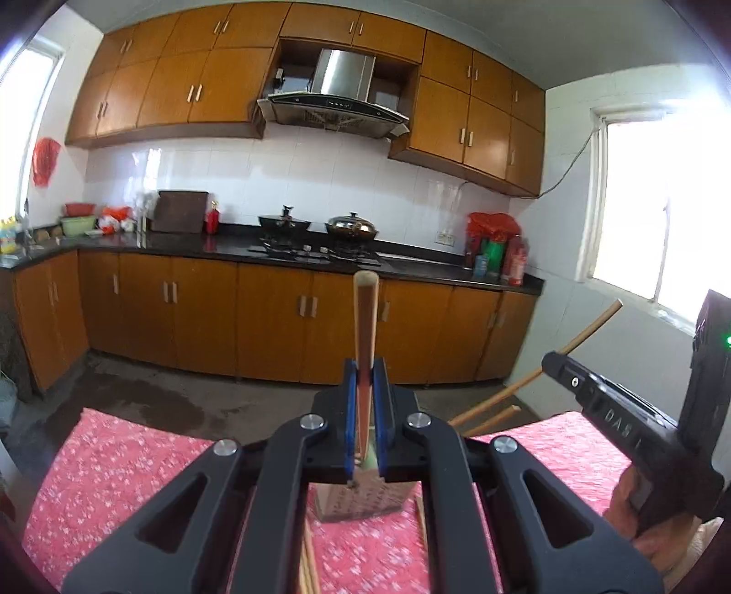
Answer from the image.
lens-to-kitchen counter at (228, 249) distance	1.35m.
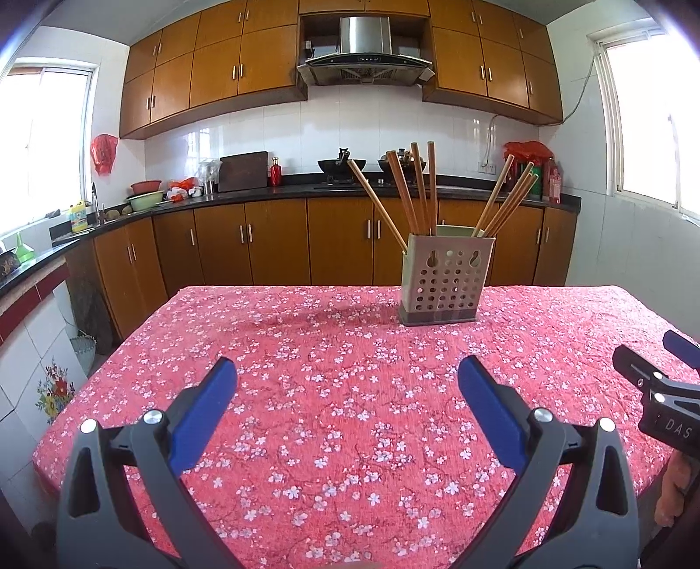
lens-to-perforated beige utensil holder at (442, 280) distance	0.38m.
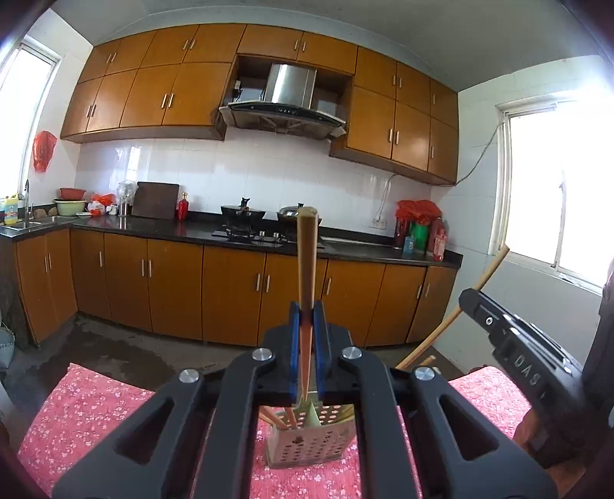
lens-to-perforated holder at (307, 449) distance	0.26m.
